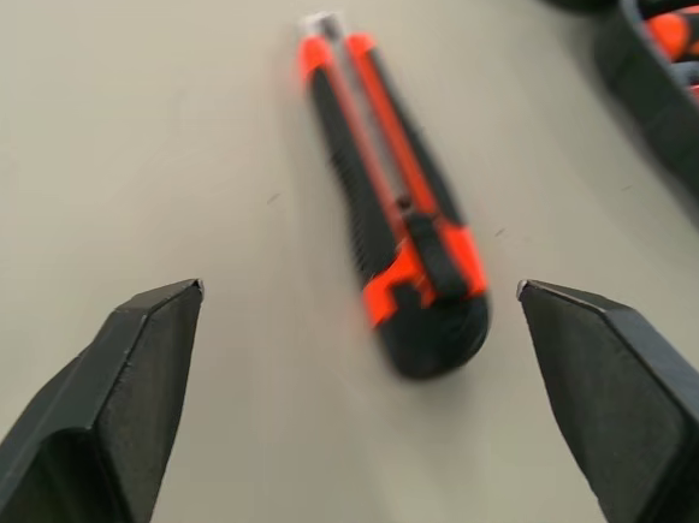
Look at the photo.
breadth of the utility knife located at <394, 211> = 0.035 meters.
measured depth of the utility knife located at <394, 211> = 0.151 meters.
